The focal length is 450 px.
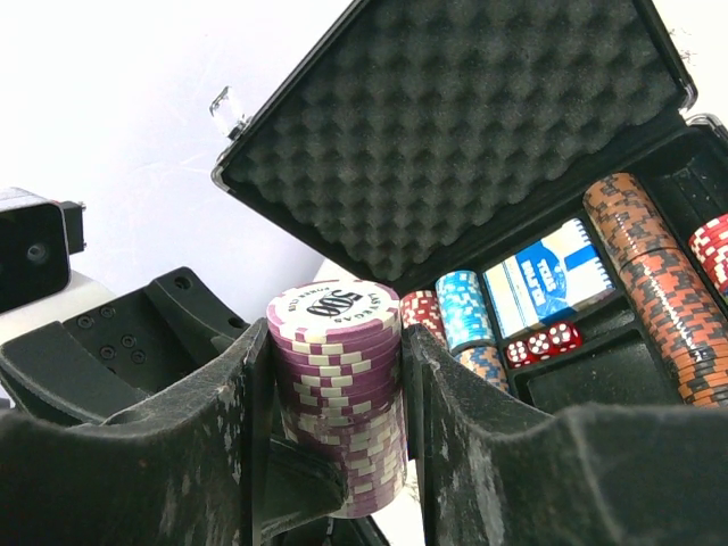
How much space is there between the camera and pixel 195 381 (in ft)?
0.310

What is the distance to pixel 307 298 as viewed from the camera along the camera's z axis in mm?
138

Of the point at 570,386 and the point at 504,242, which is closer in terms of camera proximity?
the point at 570,386

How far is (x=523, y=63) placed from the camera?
11.52 inches

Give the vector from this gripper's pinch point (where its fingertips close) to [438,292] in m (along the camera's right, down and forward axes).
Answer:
(0.070, -0.004, 0.253)

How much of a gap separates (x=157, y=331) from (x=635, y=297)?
281 mm

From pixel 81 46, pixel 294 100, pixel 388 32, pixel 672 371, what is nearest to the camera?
pixel 672 371

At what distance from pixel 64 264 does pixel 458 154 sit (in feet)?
0.892

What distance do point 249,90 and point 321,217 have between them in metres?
0.244

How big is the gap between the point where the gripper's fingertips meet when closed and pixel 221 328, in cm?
7.3

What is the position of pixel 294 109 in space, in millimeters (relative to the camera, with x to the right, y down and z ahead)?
(-53, -120, 320)

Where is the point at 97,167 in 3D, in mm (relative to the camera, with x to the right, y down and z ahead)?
(-301, -121, 491)

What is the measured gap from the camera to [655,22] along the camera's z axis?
0.263 meters

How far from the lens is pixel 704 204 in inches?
11.84

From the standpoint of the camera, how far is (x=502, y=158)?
34.8 centimetres

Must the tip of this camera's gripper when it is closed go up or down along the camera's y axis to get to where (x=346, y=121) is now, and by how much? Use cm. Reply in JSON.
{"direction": "up", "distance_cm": 13.4}

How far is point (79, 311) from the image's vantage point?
183 millimetres

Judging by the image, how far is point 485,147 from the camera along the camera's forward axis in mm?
341

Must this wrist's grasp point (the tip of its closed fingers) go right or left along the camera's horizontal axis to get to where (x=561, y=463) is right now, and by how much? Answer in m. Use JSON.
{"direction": "right", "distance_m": 0.019}

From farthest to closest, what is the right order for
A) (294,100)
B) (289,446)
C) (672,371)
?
(294,100), (672,371), (289,446)

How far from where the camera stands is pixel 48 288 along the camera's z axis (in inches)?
7.20

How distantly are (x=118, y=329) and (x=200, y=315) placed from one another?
33 mm

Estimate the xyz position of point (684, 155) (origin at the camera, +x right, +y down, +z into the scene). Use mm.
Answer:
(222, -85, 309)

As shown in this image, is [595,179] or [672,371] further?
[595,179]

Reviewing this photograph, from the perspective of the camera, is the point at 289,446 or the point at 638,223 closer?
the point at 289,446

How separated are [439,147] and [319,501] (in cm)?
27.7

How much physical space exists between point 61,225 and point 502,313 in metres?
0.305
